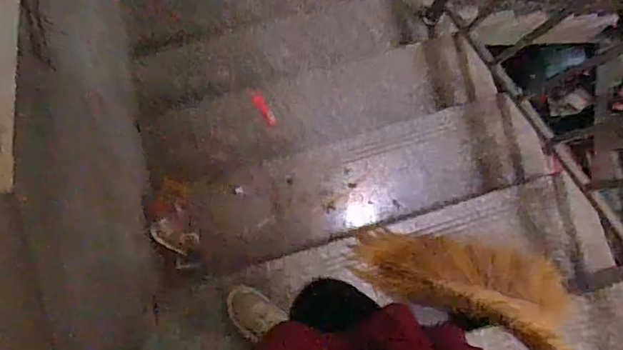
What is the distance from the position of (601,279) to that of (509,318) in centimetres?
46.1

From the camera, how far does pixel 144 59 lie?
4.750ft

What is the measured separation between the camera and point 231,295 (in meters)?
1.17

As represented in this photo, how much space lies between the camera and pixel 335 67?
1.58m

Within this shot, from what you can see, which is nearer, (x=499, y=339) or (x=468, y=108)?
(x=499, y=339)

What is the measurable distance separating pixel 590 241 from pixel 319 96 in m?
0.82

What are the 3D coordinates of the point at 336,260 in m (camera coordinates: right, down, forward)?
(0.057, 0.198, 1.195)

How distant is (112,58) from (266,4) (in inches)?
19.01

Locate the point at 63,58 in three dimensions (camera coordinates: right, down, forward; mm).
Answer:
(-600, -282, 1247)

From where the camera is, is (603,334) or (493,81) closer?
(603,334)

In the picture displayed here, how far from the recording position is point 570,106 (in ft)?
3.91

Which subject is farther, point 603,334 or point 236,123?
point 236,123

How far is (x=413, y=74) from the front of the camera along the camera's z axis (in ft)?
5.04

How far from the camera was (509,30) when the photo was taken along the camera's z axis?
4.707ft

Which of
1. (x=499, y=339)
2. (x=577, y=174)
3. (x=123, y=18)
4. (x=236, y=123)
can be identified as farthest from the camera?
(x=236, y=123)

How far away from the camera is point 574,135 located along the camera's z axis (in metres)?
1.20

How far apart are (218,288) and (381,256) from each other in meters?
0.39

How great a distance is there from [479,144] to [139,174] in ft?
2.98

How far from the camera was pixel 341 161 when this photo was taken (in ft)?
4.44

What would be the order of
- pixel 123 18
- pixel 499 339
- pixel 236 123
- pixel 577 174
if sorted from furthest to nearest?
1. pixel 236 123
2. pixel 123 18
3. pixel 577 174
4. pixel 499 339

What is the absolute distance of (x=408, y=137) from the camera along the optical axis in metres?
1.36

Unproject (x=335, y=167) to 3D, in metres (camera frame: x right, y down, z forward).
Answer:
(0.063, -0.020, 1.360)

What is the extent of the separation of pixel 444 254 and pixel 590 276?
0.40m
